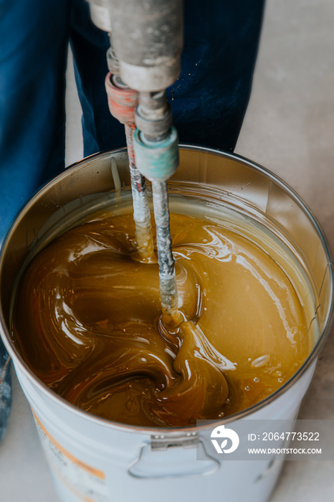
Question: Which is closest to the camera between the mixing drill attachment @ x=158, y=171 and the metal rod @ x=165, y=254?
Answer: The mixing drill attachment

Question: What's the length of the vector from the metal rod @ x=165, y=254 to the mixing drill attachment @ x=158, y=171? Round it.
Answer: Approx. 15 cm

